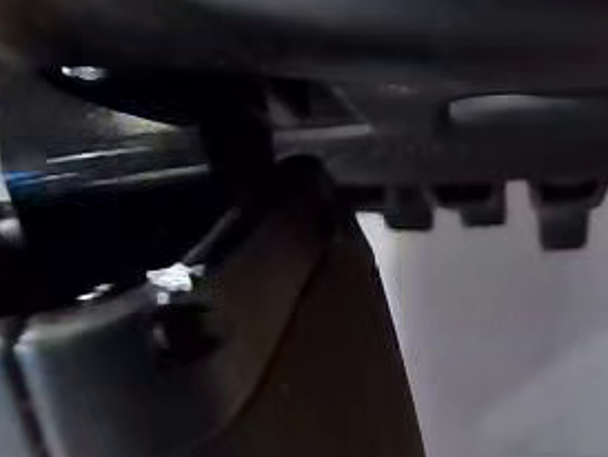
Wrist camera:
how far away is the surface at (165,136) from the camera in this shot
2.7 inches

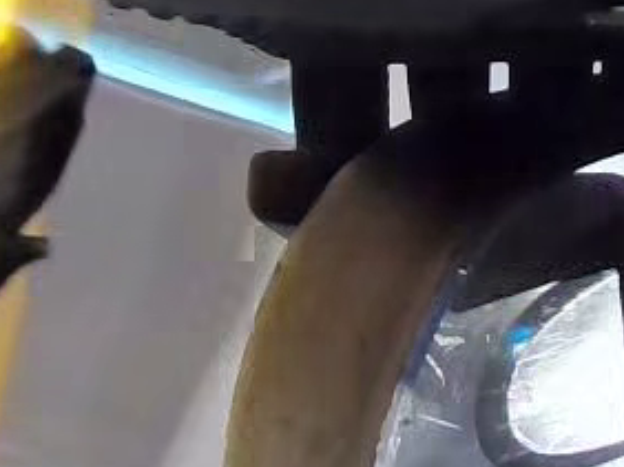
how far away is the surface at (308,193) from the camera in this shot
4.8 inches

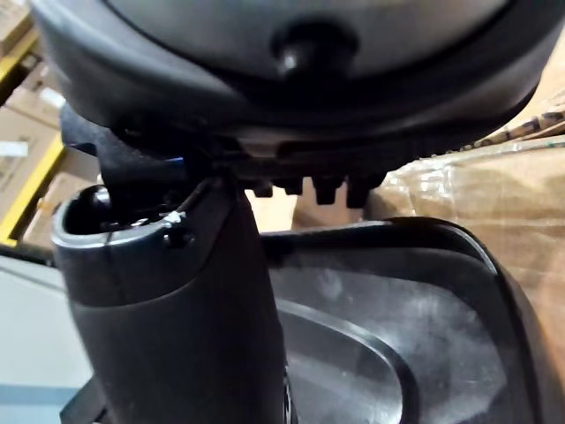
how far away is the surface at (129,303) from the camera in this shot
2.1 inches

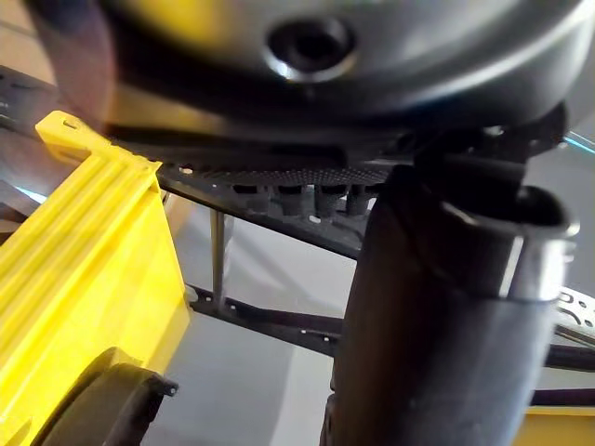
how far away is the surface at (362,368) from the camera in this shot
2.5 inches

